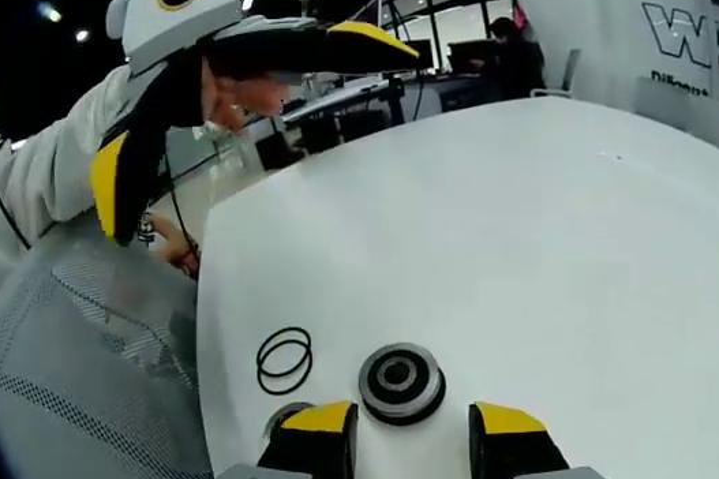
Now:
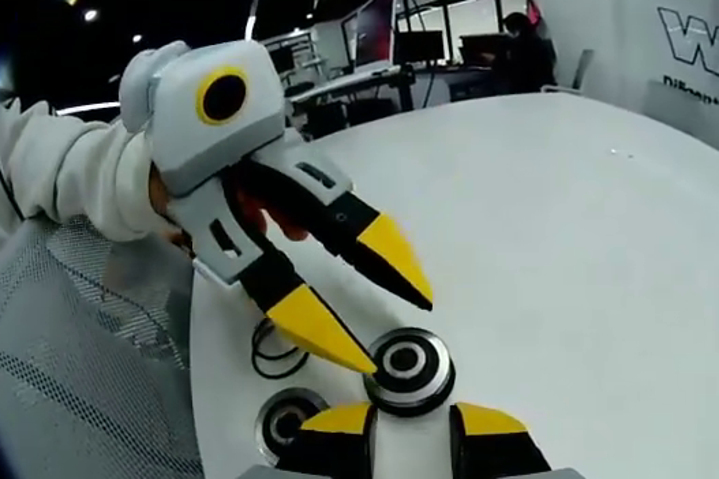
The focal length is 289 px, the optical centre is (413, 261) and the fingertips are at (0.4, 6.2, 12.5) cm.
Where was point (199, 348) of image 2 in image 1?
[207, 367]
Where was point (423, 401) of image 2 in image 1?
[416, 411]
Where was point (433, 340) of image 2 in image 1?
[424, 355]
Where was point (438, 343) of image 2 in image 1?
[429, 358]
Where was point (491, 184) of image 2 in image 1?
[481, 196]
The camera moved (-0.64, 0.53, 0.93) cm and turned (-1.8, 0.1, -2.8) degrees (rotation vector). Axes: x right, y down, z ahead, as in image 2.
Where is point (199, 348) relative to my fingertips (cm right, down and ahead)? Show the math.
In image 1: (207, 367)
Lens distortion: too large to triangulate
Estimated depth ≈ 16.3 cm
Right of the camera ≈ -15.8 cm
Down from the camera ≈ 6.5 cm
From the fingertips = (right, down, depth) - fingertips = (-15.8, 6.5, 16.3) - (0.4, 6.2, 12.5) = (-16.2, 0.3, 3.8) cm
Is that point where the fingertips would close? no
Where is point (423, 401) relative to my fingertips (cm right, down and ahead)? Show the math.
In image 1: (416, 411)
Lens distortion: large, but it mostly cancels out here
Without the rotation = (416, 411) rotated by (1.8, -0.1, 2.8) degrees = (408, 400)
Disparity in x = 408 - 423 = -15 px
Pixels from centre = 408 - 413 = -5 px
Depth = (focal length × move right - pixels from centre × move ahead) / disparity = (289 × (-0.64) - (-5) × 0.93) / (-15) = (-184.96 - (-4.65)) / (-15) = -180.31 / (-15) = 12.0 cm
Right of the camera ≈ 0.5 cm
Down from the camera ≈ 6.4 cm
From the fingertips = (right, down, depth) - fingertips = (0.5, 6.4, 12.0) - (0.4, 6.2, 12.5) = (0.1, 0.2, -0.5) cm
Is that point where the fingertips would close? yes
